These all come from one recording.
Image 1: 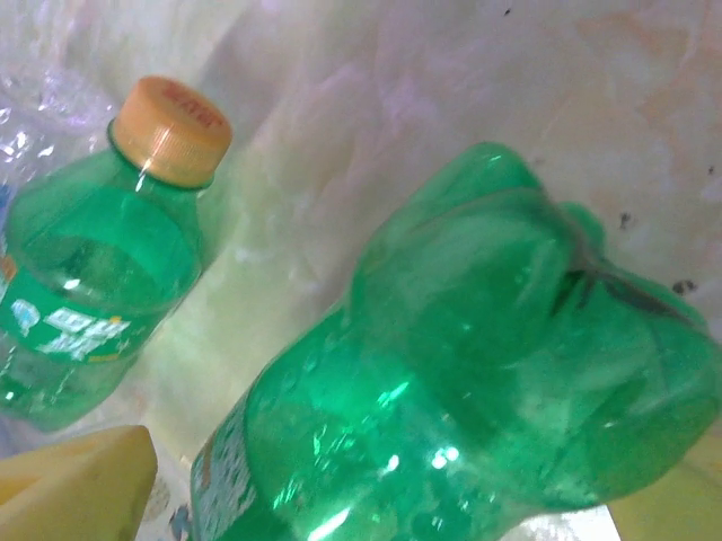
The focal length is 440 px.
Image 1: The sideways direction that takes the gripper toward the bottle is left.
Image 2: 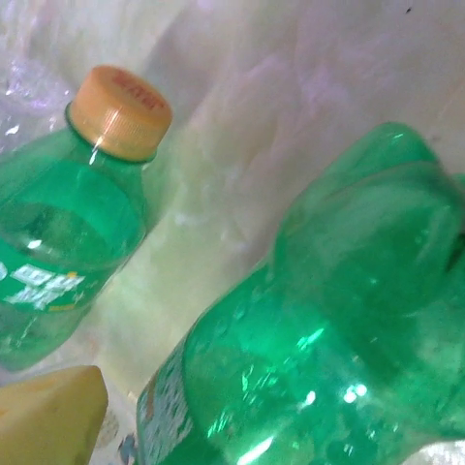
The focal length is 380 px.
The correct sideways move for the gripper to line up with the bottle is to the left.
